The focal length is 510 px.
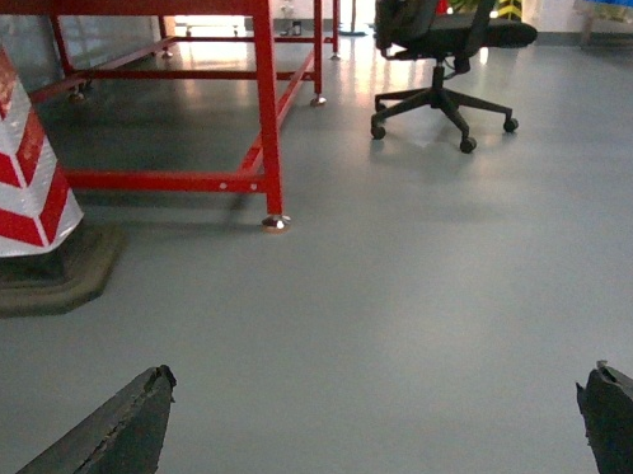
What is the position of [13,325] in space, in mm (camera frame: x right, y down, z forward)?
(-622, 184, 1046)

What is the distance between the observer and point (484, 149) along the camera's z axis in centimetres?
197.0

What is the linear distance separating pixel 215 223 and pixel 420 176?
0.716 m

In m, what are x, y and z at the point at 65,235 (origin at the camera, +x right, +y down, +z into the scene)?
(-0.565, -0.001, 1.159)

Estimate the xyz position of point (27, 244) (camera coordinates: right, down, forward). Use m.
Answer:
(-0.612, 0.017, 1.089)

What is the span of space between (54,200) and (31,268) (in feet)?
0.519

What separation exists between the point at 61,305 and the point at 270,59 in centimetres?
70.7

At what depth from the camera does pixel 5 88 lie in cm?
103.2

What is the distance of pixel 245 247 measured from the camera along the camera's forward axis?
131.8cm

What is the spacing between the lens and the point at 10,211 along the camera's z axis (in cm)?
106.1

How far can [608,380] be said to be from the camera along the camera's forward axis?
0.291 feet

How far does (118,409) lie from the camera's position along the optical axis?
8.4 cm

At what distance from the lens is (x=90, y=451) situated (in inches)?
2.95

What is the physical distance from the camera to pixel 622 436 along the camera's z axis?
8.3cm

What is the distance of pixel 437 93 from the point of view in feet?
6.899
